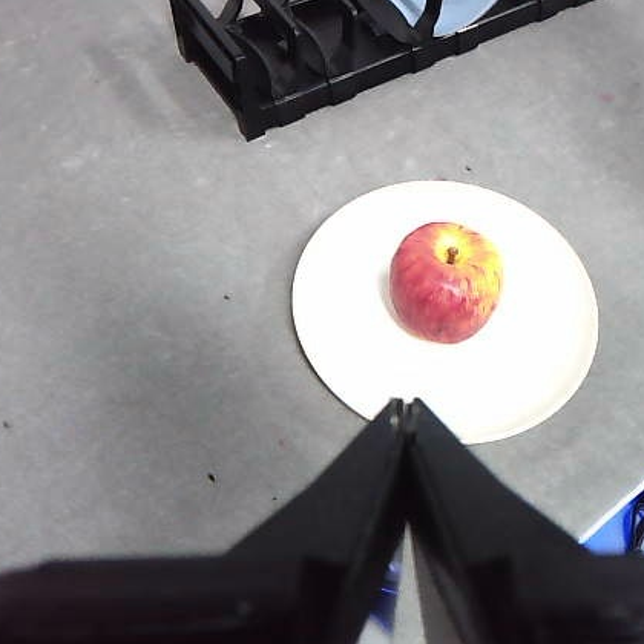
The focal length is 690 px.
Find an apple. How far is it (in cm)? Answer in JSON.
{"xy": [448, 284], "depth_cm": 43.2}
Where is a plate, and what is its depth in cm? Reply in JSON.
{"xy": [532, 373], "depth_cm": 45.4}
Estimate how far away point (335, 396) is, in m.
0.440
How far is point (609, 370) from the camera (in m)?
0.467
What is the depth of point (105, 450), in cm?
40.9
